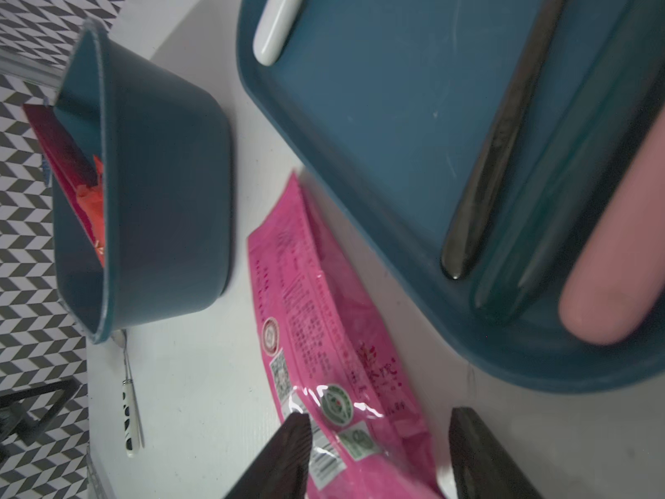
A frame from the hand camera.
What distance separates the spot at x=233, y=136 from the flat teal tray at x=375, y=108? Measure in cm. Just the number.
11.6

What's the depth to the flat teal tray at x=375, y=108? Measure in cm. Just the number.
11.4

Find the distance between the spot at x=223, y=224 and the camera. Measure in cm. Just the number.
18.4

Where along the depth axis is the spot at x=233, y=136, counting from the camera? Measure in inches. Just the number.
7.6

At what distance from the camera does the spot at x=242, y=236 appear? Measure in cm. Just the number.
18.4

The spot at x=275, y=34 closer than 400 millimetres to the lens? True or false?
True

